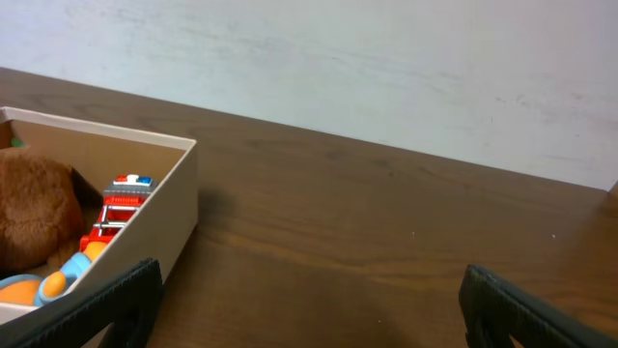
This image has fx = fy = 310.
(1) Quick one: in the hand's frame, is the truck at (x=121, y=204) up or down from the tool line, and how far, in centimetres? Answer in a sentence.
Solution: Go 5.7 centimetres down.
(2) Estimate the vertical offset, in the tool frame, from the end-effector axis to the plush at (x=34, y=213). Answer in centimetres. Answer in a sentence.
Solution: Go 5.6 centimetres down.
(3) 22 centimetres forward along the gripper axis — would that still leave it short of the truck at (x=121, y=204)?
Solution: no
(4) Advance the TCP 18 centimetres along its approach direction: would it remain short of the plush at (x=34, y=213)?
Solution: no
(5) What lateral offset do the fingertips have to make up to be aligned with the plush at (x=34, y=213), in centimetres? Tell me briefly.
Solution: Best guess: 21.0 centimetres left.
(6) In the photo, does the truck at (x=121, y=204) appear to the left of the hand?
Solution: yes
